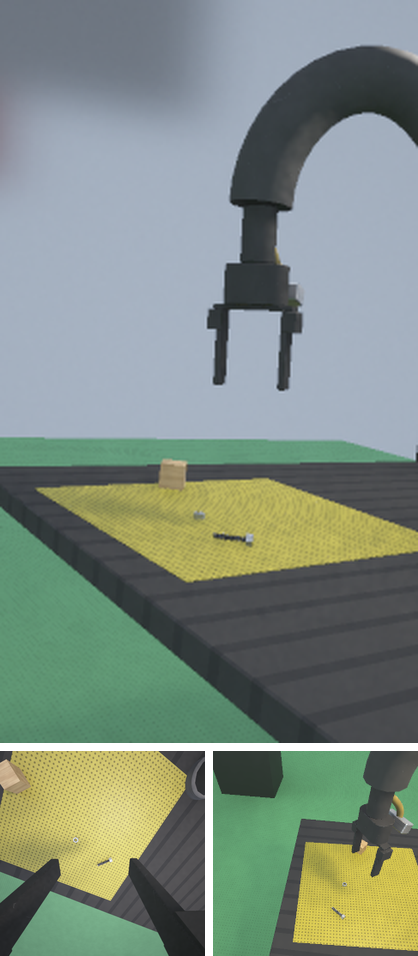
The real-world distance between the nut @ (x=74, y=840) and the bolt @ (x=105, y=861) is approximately 104 mm.
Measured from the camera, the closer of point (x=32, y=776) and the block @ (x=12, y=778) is the block @ (x=12, y=778).
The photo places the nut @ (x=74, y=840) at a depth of 268 mm.
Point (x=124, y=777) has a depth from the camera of 235 mm.
